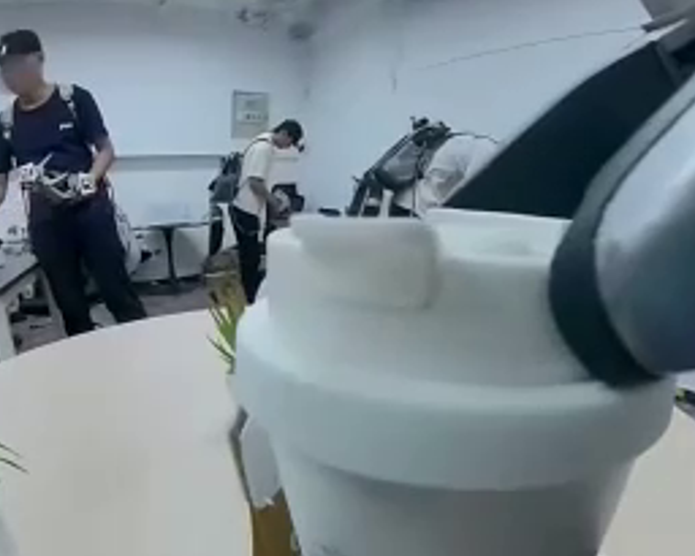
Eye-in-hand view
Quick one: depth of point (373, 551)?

about 54 millimetres

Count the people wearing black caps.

There are two people wearing black caps.

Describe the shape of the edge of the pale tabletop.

Rounded, curved

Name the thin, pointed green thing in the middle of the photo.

Plant leaves

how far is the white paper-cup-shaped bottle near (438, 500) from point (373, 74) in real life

about 4470 millimetres

